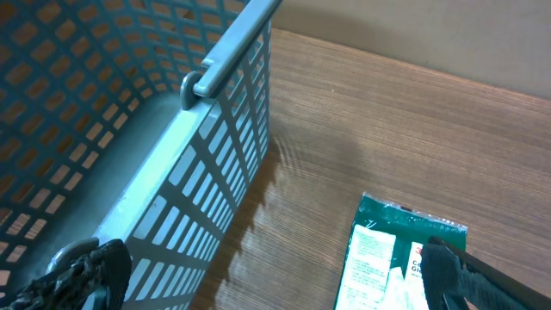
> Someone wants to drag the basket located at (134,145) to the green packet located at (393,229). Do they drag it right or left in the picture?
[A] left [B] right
[B]
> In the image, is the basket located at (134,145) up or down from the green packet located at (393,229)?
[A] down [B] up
[B]
